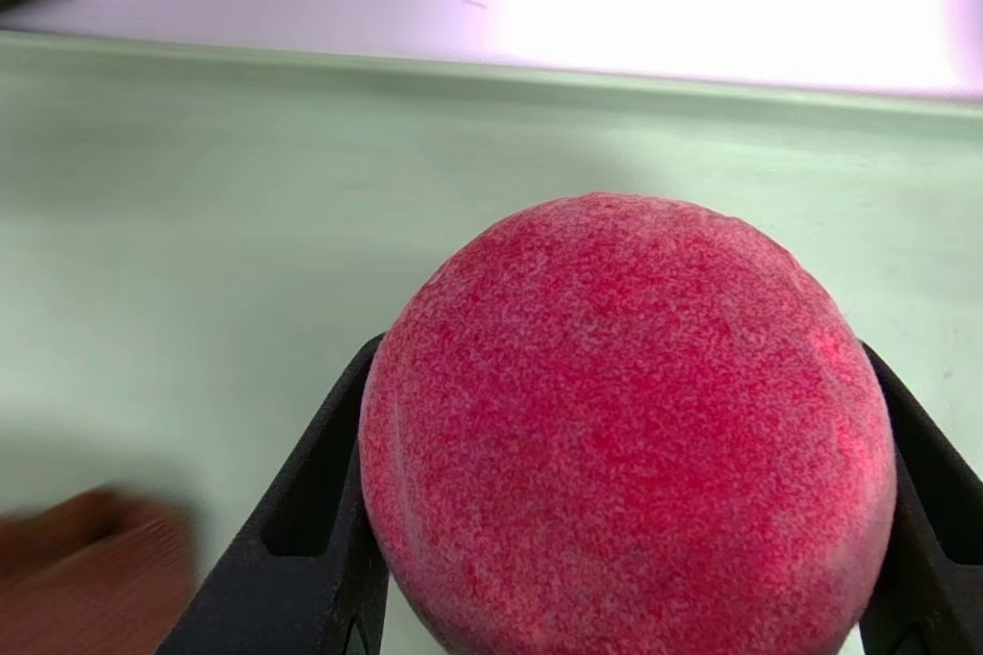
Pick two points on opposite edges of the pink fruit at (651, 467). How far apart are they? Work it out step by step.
Real size ≈ 6.3 cm
Edges: (364, 398), (889, 526)
Size in the image = sqrt((889 - 364)^2 + (526 - 398)^2) = 540 px
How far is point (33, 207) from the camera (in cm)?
16.6
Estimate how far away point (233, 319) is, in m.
0.166
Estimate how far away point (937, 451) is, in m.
0.090
